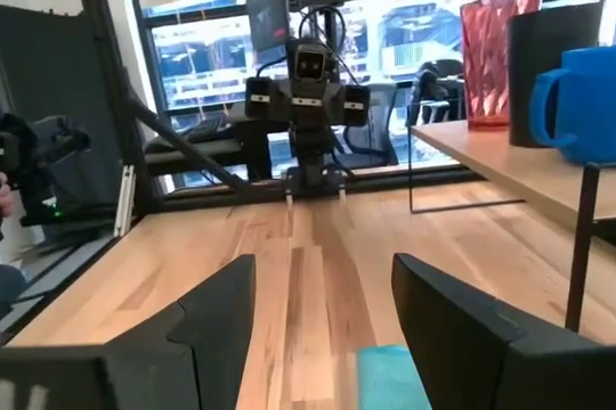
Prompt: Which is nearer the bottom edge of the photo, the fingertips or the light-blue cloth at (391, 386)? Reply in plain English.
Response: The light-blue cloth at (391, 386) is nearer the bottom of the photo than the fingertips.

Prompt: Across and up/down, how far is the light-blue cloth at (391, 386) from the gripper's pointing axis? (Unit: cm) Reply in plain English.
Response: The sideways and vertical offset from the gripper's axis to the light-blue cloth at (391, 386) is 6.7cm to the right and 17.8cm down.

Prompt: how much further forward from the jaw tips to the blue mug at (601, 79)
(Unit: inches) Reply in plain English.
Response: The remaining forward travel before the fingers are even with the blue mug at (601, 79) is 7.7in.

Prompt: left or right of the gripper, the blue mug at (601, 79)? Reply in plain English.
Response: The blue mug at (601, 79) is positioned to the gripper's right.

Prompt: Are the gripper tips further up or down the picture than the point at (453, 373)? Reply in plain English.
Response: The gripper tips are further up in the picture.

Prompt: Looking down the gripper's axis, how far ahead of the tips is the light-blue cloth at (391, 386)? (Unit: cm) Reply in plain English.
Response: To be level with the light-blue cloth at (391, 386), the gripper must still advance 12.4cm.

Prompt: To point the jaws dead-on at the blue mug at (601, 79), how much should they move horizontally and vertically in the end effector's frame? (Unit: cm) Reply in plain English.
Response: The in-plane displacement from the gripper axis to the blue mug at (601, 79) amounts to 22.1cm to the right and 4.8cm up.

